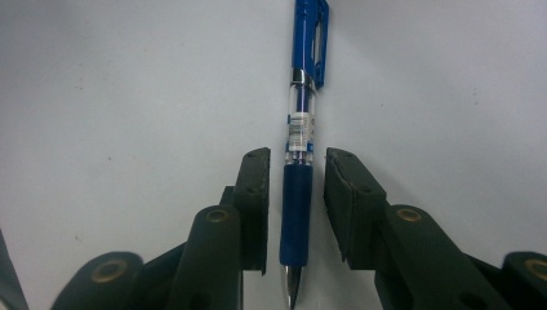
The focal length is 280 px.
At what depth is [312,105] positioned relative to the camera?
0.12 metres

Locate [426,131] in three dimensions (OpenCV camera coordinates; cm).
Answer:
(6.2, -0.9, 11.3)

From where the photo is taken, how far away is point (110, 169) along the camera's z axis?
0.14m

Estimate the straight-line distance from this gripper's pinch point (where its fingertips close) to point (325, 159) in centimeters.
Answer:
1.6

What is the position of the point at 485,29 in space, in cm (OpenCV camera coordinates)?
(8.8, -5.2, 11.6)

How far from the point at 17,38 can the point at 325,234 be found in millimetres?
219

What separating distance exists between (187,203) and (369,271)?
83 millimetres

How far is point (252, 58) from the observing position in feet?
0.45

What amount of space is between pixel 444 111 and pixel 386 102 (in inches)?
0.89

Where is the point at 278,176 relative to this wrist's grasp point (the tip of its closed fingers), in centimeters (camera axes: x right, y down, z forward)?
(-0.7, 0.3, 1.0)

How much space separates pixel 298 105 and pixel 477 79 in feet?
0.24

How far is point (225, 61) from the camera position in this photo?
5.50 inches

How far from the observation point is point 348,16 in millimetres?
130

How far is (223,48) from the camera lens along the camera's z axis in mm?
141

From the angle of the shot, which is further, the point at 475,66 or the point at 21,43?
the point at 21,43

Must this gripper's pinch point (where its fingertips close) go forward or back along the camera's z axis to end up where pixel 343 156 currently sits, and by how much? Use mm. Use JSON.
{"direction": "back", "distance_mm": 22}

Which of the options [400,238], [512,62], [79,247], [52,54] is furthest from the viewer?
[52,54]

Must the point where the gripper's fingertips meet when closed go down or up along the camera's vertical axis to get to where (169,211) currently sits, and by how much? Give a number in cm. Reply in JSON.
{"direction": "down", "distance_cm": 2.0}

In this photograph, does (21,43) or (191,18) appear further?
(21,43)

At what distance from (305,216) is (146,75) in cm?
11.4

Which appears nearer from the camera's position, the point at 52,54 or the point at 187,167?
the point at 187,167

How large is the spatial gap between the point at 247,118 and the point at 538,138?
0.376 feet

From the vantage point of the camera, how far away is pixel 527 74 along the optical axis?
0.357ft

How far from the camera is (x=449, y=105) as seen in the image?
11.3cm

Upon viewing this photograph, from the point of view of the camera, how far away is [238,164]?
128 millimetres

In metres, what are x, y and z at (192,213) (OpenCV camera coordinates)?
(-0.036, 0.027, 0.128)

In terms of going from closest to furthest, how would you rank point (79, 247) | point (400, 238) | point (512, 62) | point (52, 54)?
point (400, 238) → point (512, 62) → point (79, 247) → point (52, 54)
